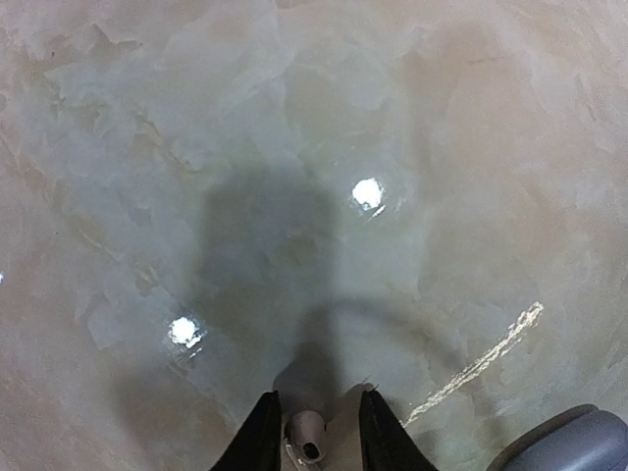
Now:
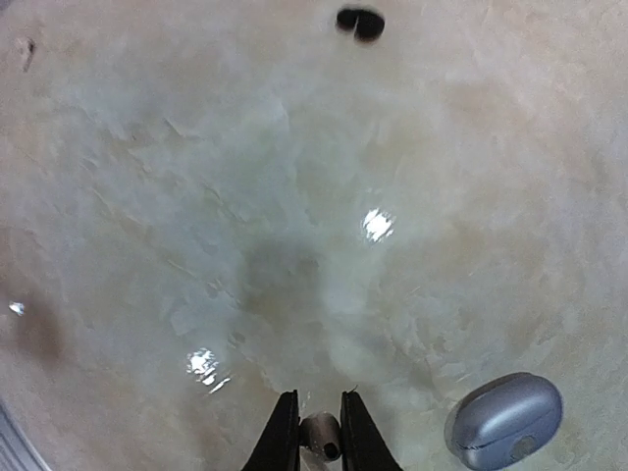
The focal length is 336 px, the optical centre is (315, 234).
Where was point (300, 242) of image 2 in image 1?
[287, 208]
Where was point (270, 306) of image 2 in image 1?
[234, 314]
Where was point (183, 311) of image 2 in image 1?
[104, 313]
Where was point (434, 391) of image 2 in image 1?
[479, 436]
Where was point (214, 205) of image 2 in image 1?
[149, 144]
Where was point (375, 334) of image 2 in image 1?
[404, 362]
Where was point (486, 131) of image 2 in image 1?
[567, 66]
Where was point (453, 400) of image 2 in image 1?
[501, 447]
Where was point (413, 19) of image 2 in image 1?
out of view
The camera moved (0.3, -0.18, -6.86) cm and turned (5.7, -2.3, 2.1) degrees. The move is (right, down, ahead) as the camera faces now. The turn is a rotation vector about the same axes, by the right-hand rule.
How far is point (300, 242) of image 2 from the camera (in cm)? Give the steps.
Same point in image 1: (287, 208)
Lens distortion: small
Corrected for the turn = (287, 208) rotated by (-5.7, 2.3, -2.1) degrees = (300, 242)
Shift in x = 300 - 300 = 0 px, too small to triangulate
Estimated depth: about 16.2 cm
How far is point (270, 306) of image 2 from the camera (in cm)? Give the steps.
Same point in image 1: (234, 314)
Lens distortion: small
Corrected for the turn = (234, 314) rotated by (-5.7, 2.3, -2.1) degrees = (250, 352)
Shift in y = 352 - 306 = 46 px
Pixels from centre = 352 - 234 = 118 px
Depth = (focal length * move down - pixels from centre * move ahead) / shift = (336 * (-0.18) - 118 * (-6.86)) / 46 = (-60.48 - (-809.48)) / 46 = 749 / 46 = 16.3 cm
